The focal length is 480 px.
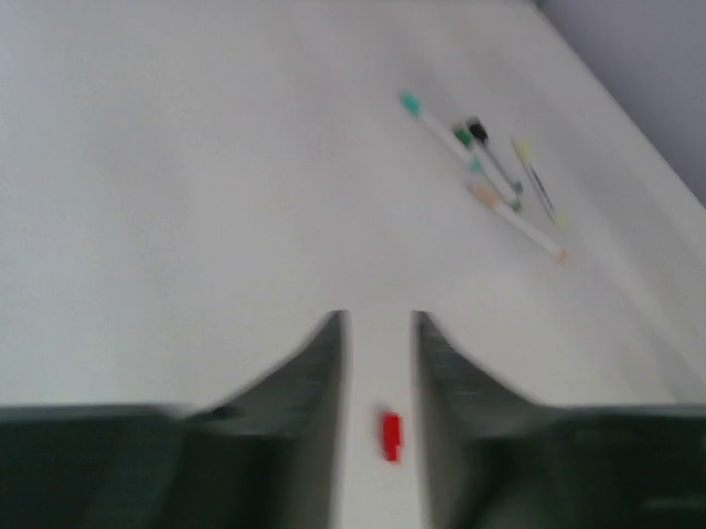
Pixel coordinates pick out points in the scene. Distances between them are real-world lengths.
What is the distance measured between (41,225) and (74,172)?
0.054 metres

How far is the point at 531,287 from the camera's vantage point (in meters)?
0.466

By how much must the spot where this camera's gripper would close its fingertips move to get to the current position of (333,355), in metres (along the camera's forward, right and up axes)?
(-0.039, -0.013, -0.003)

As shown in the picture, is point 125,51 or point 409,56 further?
point 409,56

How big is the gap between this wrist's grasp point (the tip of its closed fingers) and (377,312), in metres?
0.256

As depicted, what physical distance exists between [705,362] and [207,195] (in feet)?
1.756

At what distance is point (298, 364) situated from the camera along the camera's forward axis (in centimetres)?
10.3

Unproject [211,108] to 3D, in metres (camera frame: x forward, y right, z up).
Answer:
(0.464, -0.135, 0.150)

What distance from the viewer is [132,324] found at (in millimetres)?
344

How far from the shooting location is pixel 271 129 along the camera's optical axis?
0.473m

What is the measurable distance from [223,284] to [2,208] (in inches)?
6.49

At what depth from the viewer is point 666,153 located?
2.297ft

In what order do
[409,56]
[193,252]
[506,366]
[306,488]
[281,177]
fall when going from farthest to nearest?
1. [409,56]
2. [281,177]
3. [506,366]
4. [193,252]
5. [306,488]

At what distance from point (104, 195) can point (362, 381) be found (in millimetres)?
252

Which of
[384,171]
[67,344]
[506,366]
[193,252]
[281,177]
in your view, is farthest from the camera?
[384,171]

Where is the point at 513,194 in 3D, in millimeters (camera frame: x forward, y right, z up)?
(522, 181, 79)

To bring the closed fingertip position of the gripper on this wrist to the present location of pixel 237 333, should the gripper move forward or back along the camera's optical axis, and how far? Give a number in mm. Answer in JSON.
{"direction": "forward", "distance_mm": 213}

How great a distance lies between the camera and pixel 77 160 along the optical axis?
0.397 meters

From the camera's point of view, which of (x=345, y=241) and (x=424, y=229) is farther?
(x=424, y=229)

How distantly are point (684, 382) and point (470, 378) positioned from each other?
0.497 m

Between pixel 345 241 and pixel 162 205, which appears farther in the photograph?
pixel 345 241

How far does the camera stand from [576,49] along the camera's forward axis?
2.580ft

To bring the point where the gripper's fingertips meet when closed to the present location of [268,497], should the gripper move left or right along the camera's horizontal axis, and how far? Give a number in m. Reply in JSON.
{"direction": "left", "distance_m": 0.019}

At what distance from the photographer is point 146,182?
405 millimetres

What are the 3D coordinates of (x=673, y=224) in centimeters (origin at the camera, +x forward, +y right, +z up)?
(59.0, 42.0, 5.3)

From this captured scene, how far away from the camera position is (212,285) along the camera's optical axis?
37.5cm

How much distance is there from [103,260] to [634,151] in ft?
2.205
